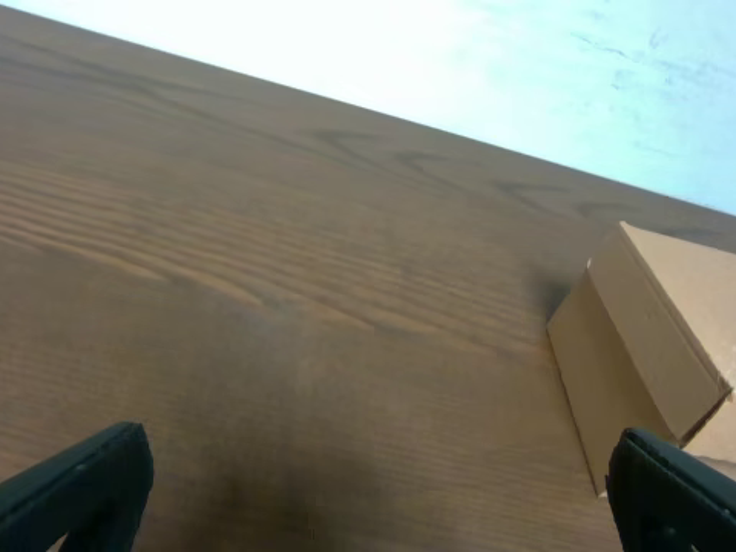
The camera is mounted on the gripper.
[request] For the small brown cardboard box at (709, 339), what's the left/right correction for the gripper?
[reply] Right by 0.157 m.
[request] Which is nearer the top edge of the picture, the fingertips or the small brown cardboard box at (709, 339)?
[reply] The small brown cardboard box at (709, 339).
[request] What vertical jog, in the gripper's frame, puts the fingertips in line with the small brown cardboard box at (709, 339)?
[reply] Down by 0.057 m.
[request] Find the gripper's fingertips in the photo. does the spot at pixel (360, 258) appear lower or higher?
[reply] Higher.
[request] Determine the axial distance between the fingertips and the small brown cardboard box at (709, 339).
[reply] 0.127 m.
